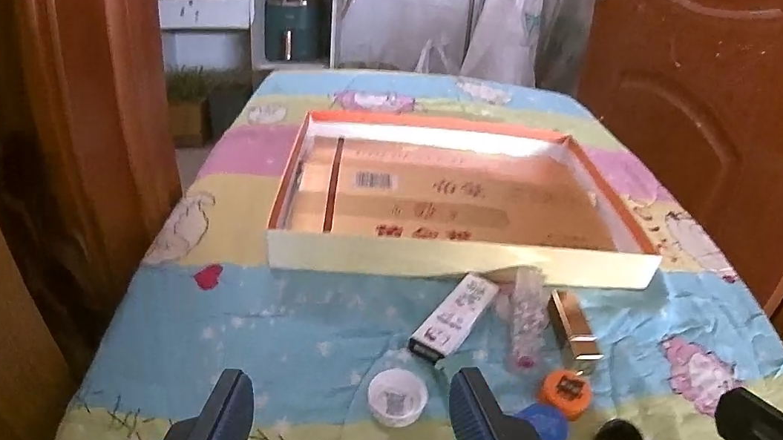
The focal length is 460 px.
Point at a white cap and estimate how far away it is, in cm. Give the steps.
Location: (396, 396)
Edges: (367, 397), (427, 397)
Apparent size = 427 - 367 = 60 px
Actual size ≈ 3.2 cm
Distance = focal length × actual size / apparent size = 460 × 3.2 / 60 = 24.5 cm
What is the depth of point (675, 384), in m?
0.241
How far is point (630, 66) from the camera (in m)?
0.851
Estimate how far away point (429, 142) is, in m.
0.486
